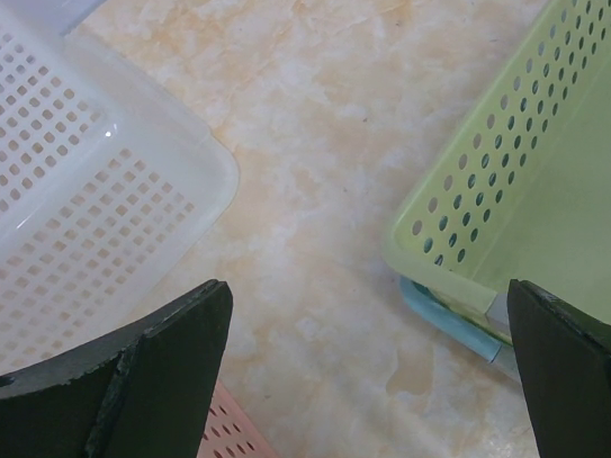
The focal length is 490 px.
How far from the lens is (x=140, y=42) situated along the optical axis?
483 millimetres

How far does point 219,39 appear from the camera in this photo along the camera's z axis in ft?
1.51

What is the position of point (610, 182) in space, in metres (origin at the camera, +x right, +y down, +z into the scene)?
(0.199, -0.030, 0.295)

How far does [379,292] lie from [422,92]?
6.66 inches

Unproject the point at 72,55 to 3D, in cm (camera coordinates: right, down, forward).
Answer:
(-19.3, -14.5, 43.3)

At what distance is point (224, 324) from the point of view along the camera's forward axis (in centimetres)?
14.9

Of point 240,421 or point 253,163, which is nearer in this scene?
point 240,421

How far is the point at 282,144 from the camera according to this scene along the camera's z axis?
1.332 ft

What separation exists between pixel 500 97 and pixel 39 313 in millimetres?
329

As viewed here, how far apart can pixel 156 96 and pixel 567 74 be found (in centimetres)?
33.8

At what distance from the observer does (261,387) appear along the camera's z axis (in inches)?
13.51

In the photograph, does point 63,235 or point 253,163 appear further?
point 253,163

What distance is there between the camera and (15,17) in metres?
0.38

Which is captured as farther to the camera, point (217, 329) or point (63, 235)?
point (63, 235)

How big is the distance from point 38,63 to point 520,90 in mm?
319

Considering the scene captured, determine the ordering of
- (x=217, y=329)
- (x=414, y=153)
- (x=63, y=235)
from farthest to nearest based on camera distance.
(x=414, y=153) > (x=63, y=235) > (x=217, y=329)

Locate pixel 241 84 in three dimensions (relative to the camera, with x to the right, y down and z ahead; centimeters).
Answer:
(-5.5, -12.6, 43.7)

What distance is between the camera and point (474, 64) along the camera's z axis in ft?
1.28

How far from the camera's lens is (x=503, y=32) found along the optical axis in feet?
1.29

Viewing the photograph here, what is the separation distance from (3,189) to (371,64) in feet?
0.93

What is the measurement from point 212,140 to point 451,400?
277 millimetres

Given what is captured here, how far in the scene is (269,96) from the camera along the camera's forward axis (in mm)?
426

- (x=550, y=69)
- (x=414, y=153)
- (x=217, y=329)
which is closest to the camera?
(x=217, y=329)
